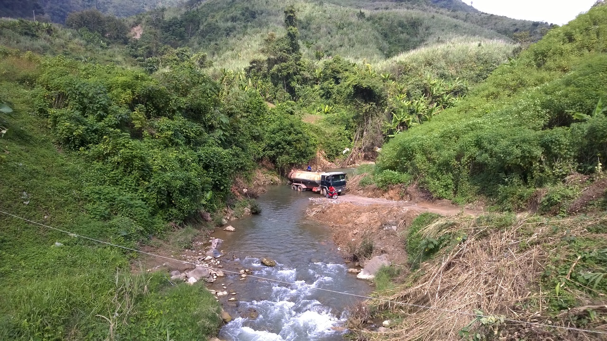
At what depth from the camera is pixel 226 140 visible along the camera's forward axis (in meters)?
21.9

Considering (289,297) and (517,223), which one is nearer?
(517,223)

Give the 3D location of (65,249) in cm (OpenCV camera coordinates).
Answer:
(-620, 207, 928)

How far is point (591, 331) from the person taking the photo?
5.69 m

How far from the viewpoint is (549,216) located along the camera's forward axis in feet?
37.0

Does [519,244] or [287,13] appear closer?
[519,244]

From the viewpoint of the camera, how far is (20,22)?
42.9 m

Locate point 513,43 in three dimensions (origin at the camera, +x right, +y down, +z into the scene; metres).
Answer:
(36.55, -22.18, 62.03)

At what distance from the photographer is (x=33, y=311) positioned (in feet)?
22.6

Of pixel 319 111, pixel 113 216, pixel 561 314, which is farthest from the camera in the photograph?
pixel 319 111

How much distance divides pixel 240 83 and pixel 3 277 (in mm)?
39281

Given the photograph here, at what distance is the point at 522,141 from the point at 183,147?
1415cm

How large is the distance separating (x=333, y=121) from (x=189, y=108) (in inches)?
902

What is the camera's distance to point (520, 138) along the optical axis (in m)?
13.4

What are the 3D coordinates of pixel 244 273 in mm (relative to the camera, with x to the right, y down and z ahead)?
(-1961, 3441, 11828)

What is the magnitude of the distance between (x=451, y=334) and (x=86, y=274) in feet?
26.9

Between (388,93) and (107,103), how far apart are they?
3026cm

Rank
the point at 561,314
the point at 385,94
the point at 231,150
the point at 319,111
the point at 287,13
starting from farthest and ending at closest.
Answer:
the point at 287,13 → the point at 319,111 → the point at 385,94 → the point at 231,150 → the point at 561,314

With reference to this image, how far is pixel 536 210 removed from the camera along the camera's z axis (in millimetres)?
12492

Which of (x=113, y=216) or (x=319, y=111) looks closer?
(x=113, y=216)

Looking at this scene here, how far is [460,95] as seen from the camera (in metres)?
40.2

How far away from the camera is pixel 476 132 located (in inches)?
640

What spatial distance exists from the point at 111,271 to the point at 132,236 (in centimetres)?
243
